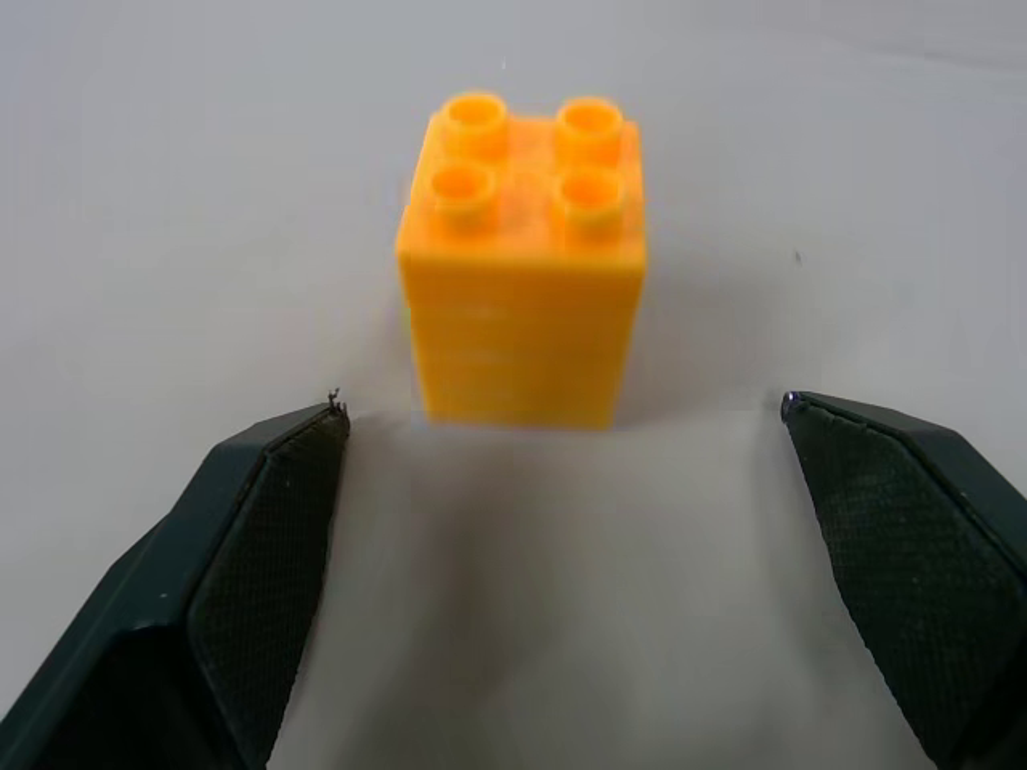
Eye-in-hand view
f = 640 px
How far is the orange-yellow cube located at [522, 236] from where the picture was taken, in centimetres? About 7.5 cm.
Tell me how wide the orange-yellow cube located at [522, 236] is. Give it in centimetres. About 2.9 cm.
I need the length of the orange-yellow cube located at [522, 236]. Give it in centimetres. About 4.5 cm.
